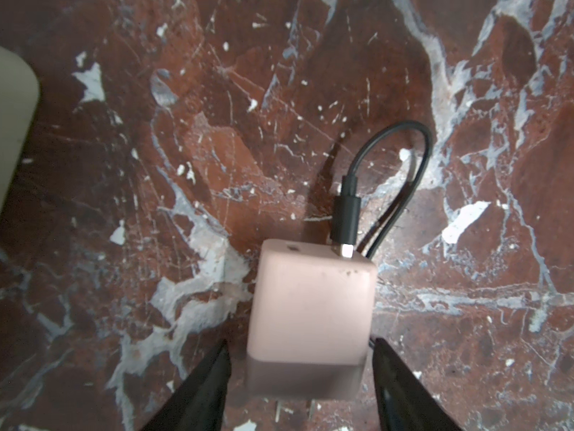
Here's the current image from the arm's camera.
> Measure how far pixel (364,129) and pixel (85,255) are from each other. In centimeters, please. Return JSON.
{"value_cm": 12}
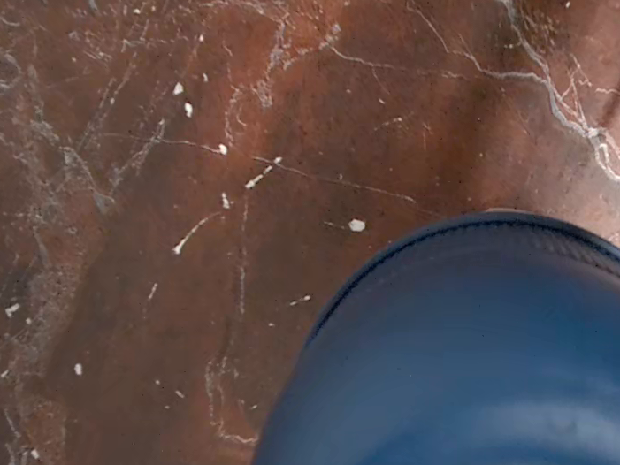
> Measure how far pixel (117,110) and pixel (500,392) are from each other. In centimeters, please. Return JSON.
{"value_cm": 16}
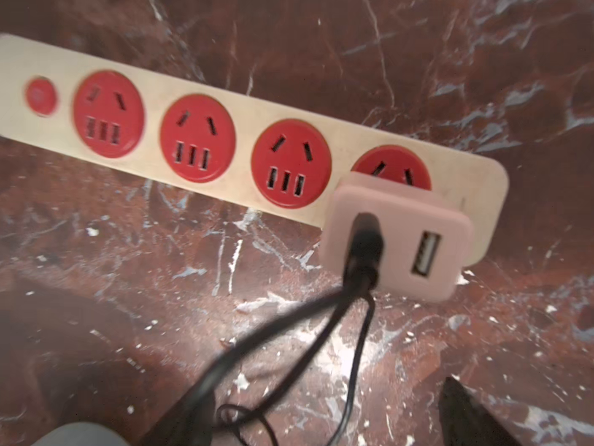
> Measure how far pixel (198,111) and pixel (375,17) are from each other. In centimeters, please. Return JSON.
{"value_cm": 10}
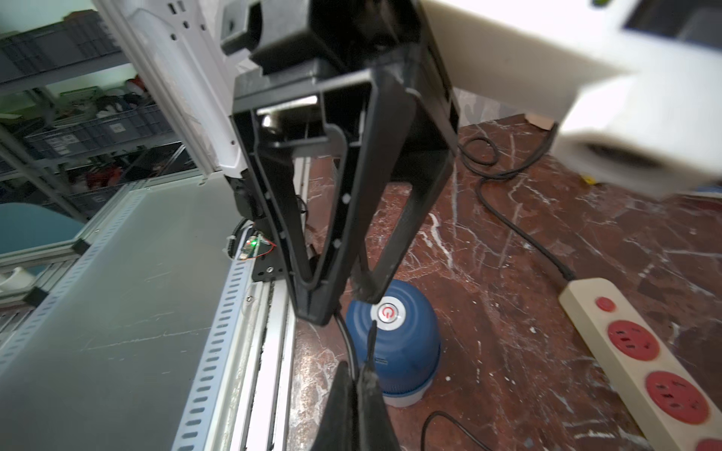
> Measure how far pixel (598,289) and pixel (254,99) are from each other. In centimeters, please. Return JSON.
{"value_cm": 38}
